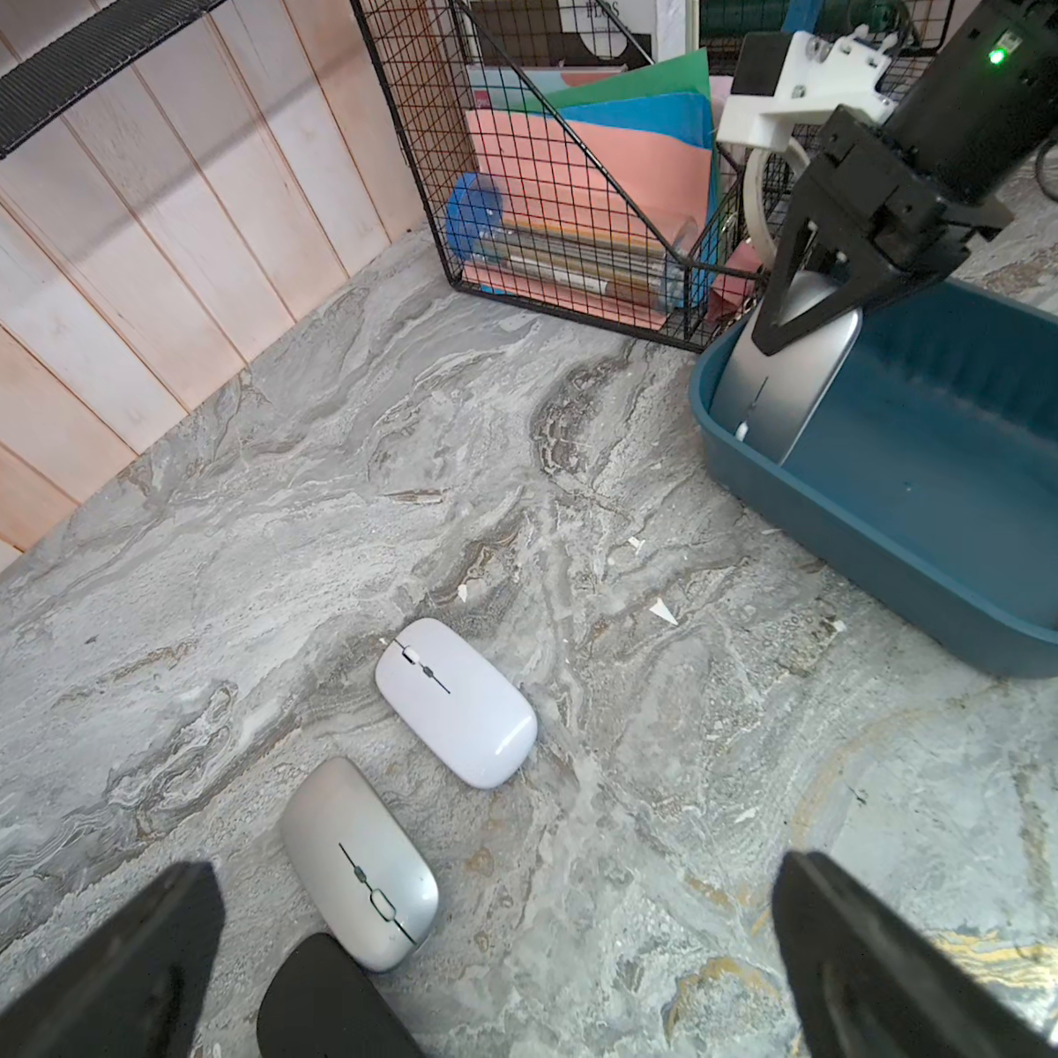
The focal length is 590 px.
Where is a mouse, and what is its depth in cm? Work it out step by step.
Location: (443, 689)
Opposite edges: (394, 640), (520, 766)
Span in the image = sqrt((520 - 394)^2 + (766 - 640)^2) = 178 px
Physical span: about 10.6 cm
Depth = focal length * physical span / span in the image = 590 * 10.6 / 178 = 35.1 cm
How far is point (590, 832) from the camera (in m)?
0.309
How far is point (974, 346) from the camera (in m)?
0.348
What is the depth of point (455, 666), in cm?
35.1
